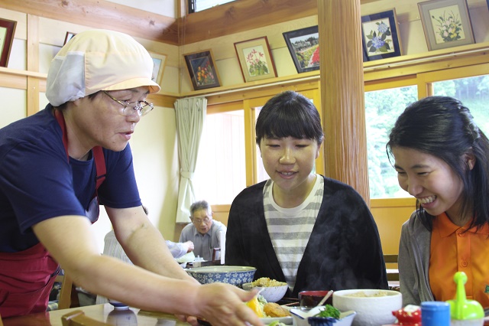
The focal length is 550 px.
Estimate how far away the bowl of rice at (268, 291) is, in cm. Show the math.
Edges: (243, 284), (284, 295)
Real span ≈ 12.4 cm
Span in the image = √((284 − 243)² + (295 − 284)²) = 42 px
Distance from the camera = focal length × real span / span in the image = 550 × 12.4 / 42 = 162.4 cm
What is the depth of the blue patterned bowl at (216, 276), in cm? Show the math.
Edges: (186, 270), (254, 274)
Real span ≈ 20.6 cm
Span in the image = √((254 − 186)² + (274 − 270)²) = 68 px
Distance from the camera = focal length × real span / span in the image = 550 × 20.6 / 68 = 166.6 cm
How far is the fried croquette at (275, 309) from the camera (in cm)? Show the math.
Edges: (263, 310), (288, 310)
Real span ≈ 6.2 cm
Span in the image = 288 − 263 = 25 px
Distance from the camera = focal length × real span / span in the image = 550 × 6.2 / 25 = 136.4 cm
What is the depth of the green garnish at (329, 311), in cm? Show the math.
Edges: (317, 315), (339, 317)
Real span ≈ 4.5 cm
Span in the image = √((339 − 317)² + (317 − 315)²) = 22 px
Distance from the camera = focal length × real span / span in the image = 550 × 4.5 / 22 = 112.5 cm
